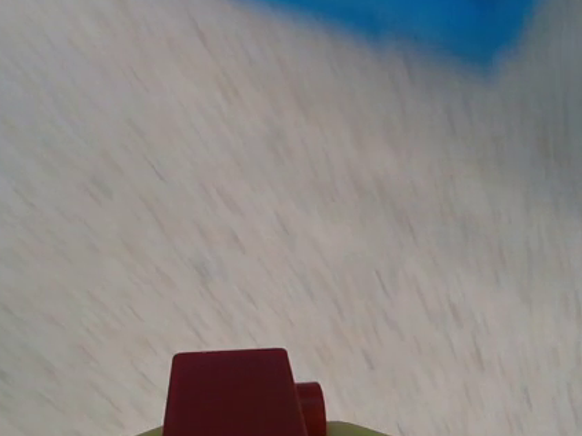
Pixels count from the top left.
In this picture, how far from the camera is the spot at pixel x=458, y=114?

About 23.6 centimeters

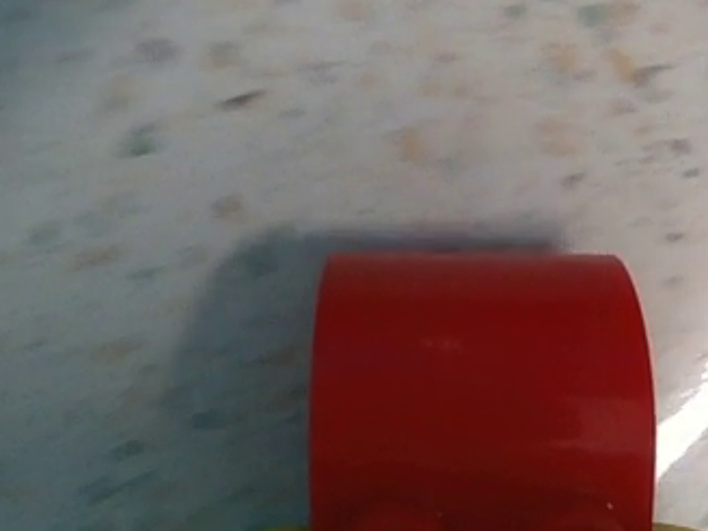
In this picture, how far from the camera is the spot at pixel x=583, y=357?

About 7.6 centimeters

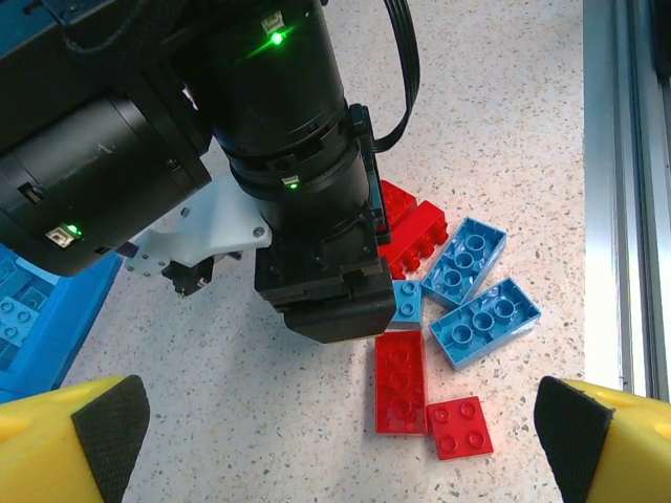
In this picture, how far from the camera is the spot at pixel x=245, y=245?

About 20.1 centimeters

